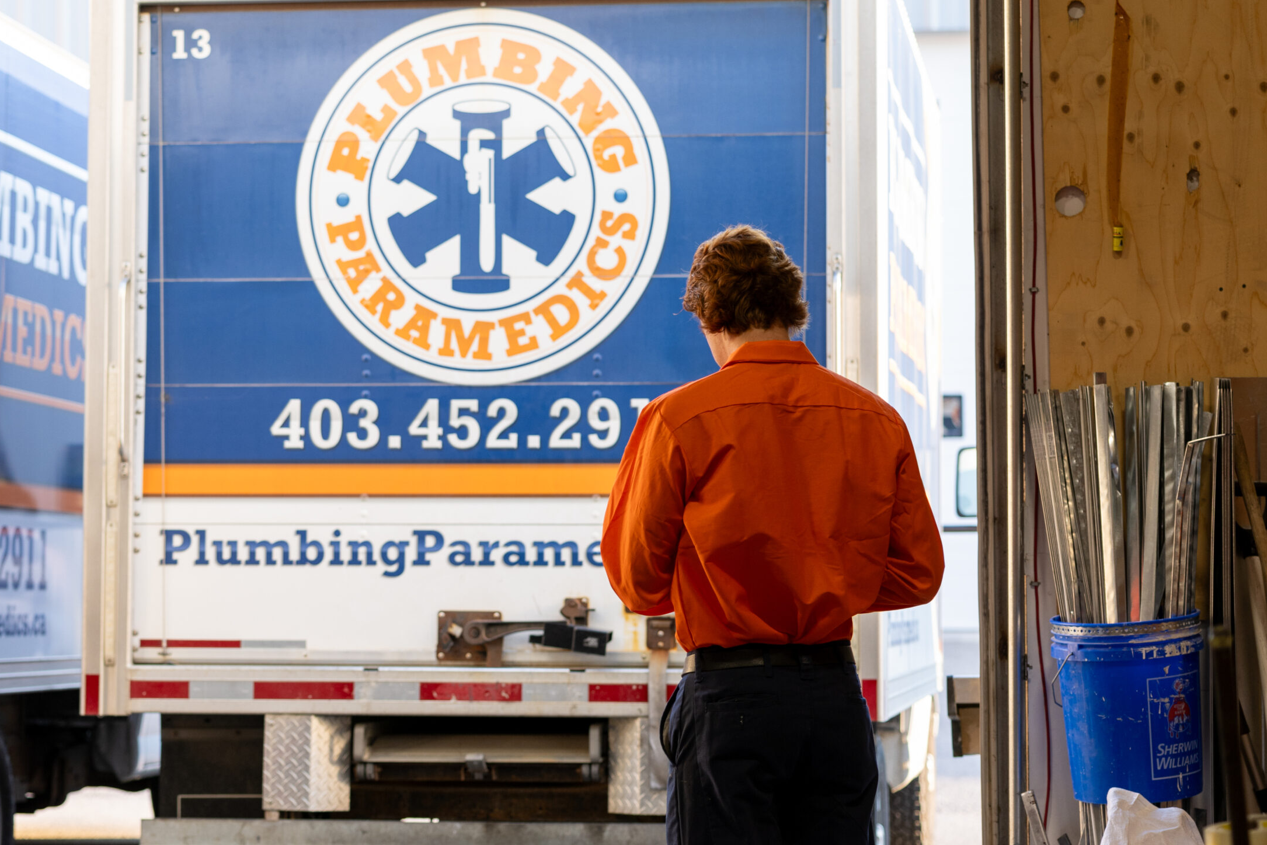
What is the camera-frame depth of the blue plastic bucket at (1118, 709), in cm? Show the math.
Edge pixels: (1158, 620), (1158, 805)
Actual span across the view ≈ 34.3 cm
Span in pixels = 805 − 620 = 185 px
Focal length ≈ 2170 px
Depth = focal length × actual span / span in pixels = 2170 × 34.3 / 185 = 402.3 cm
